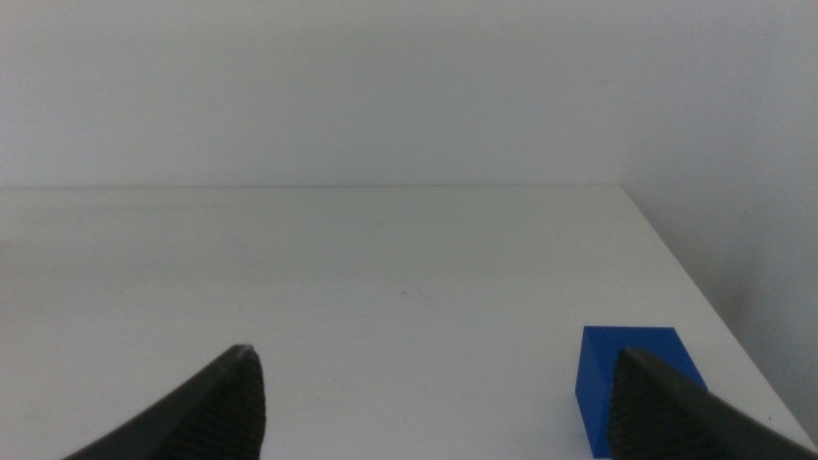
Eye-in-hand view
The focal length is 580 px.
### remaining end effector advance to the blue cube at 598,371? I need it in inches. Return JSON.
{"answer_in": 6.2}

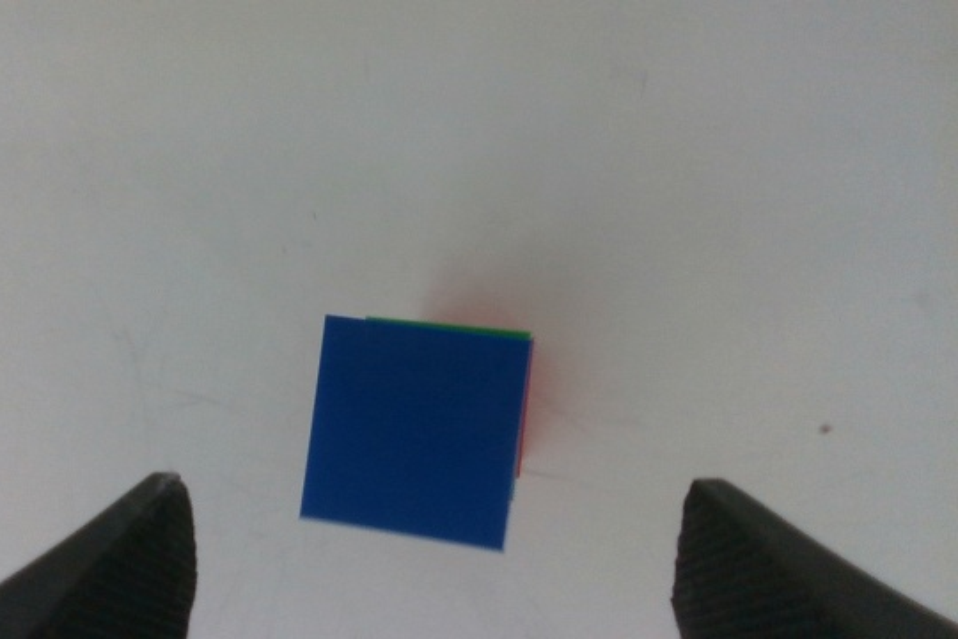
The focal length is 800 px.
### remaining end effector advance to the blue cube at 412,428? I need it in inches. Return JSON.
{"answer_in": 3.0}

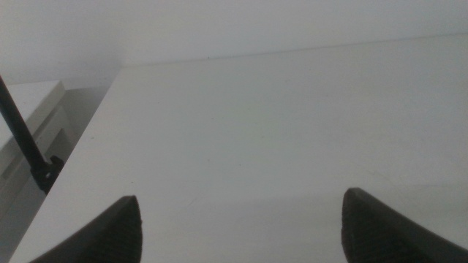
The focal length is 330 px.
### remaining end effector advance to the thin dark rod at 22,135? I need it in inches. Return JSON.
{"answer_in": 11.9}

